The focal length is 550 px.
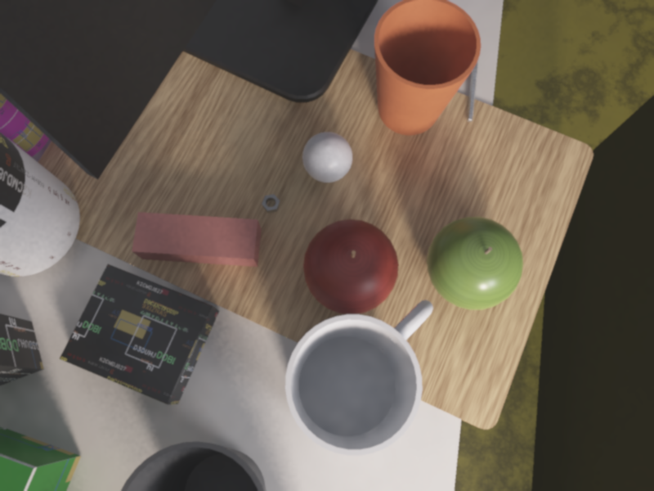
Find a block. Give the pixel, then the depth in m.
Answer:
(197,239), 0.418 m

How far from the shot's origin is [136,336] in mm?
397

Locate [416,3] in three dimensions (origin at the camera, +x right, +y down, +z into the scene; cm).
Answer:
(6.4, -17.4, 39.7)

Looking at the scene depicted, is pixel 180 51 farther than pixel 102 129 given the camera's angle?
Yes

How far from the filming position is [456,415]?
410 mm

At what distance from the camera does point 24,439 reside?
39.3cm

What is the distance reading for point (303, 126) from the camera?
470 millimetres

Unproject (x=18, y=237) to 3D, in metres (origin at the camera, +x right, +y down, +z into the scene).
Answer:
(-0.209, -0.005, 0.374)

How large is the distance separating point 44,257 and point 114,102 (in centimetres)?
14.7

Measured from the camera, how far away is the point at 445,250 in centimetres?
38.7

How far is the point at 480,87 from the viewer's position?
48.3 cm

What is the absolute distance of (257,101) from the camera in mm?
476

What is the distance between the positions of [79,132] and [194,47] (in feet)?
0.627

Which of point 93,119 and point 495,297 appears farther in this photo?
point 495,297

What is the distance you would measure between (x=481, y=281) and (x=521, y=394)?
0.907 metres

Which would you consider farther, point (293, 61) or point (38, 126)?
point (293, 61)

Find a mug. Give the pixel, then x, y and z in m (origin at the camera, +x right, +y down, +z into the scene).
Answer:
(356, 382), at (0.022, 0.102, 0.412)

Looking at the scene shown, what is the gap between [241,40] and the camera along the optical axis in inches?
18.90

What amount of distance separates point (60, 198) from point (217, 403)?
193 mm
